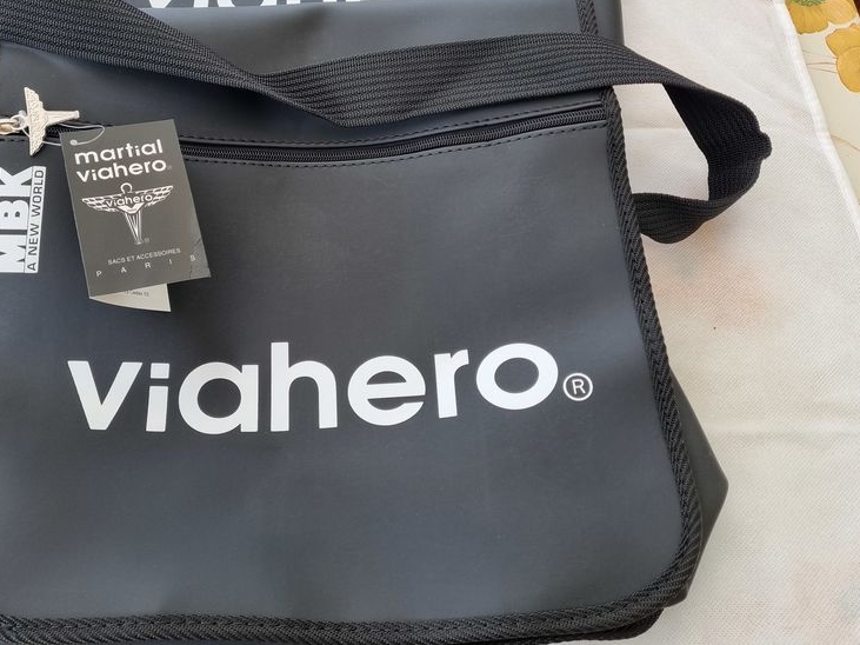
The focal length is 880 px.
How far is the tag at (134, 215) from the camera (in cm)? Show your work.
Edge pixels: (120, 125), (154, 310)
Real size ≈ 9.3 cm
Size in pixels = √((154 − 120)² + (310 − 125)²) = 188 px
Depth = focal length × real size ÷ size in pixels = 880 × 9.3 ÷ 188 = 43.5 cm
